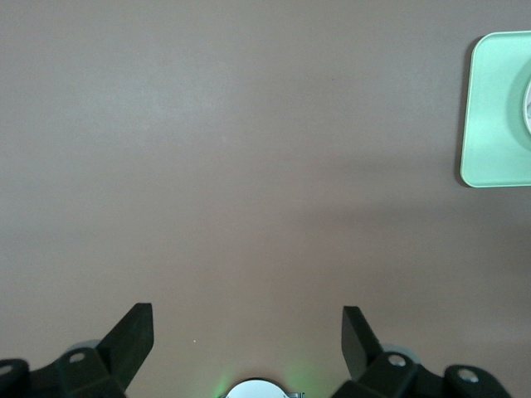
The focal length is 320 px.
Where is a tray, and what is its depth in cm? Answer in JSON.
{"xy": [496, 140], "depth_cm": 58.7}
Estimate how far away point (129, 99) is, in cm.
57.7
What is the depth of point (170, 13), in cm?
54.5
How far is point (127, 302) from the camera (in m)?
0.672
